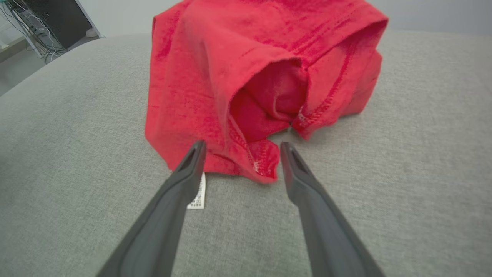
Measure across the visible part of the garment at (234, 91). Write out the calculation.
Physical span ~ 17.8 cm
Edges: (148, 91), (372, 91)
Apparent span = 372 - 148 = 224 px
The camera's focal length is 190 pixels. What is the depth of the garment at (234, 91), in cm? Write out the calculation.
Distance = focal length * physical span / apparent span = 190 * 17.8 / 224 = 15.1 cm
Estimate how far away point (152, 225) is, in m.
0.060
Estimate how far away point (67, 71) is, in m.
0.345
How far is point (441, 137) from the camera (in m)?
0.143
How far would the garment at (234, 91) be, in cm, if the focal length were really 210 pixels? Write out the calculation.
Distance = focal length * physical span / apparent span = 210 * 17.8 / 224 = 16.7 cm
